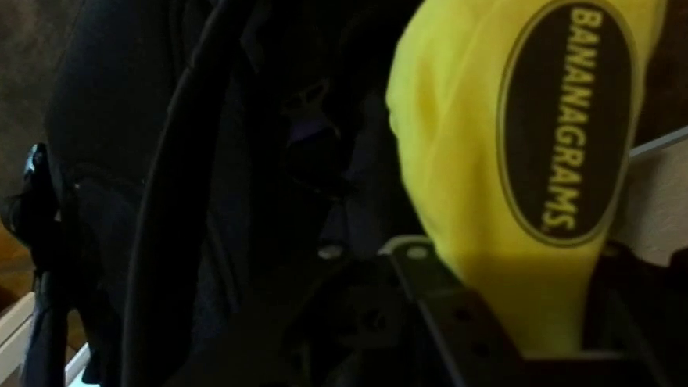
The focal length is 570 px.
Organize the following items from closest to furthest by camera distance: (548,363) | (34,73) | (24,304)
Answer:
(548,363), (34,73), (24,304)

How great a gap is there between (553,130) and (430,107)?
2.5 centimetres

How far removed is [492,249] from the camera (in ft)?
0.374

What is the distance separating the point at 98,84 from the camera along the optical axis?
0.389 meters

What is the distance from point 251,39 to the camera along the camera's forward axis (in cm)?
28.1

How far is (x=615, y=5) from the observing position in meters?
0.107

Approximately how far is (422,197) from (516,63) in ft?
0.110

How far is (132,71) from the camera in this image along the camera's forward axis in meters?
0.369

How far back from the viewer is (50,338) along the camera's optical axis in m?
0.388

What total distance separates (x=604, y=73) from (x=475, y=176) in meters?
0.032

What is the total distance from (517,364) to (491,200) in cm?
3.9

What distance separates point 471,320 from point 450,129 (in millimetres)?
40

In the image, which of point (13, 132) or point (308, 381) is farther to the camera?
point (13, 132)

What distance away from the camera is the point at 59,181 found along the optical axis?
0.438 meters

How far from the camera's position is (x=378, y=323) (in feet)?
0.358

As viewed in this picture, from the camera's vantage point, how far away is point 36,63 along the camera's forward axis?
50.6 centimetres

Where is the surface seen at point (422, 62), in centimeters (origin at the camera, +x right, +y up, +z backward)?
(1.7, 2.8, -12.0)

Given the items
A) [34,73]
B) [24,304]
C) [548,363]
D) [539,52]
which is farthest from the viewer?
[24,304]

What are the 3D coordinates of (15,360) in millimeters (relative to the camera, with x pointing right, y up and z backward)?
(-1156, -590, -2160)

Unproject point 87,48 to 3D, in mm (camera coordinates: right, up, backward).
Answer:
(-165, 94, -388)

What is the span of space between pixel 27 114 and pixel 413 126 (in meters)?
0.520

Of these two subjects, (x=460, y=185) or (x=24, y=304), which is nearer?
(x=460, y=185)

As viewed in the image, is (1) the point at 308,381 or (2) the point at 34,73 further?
(2) the point at 34,73
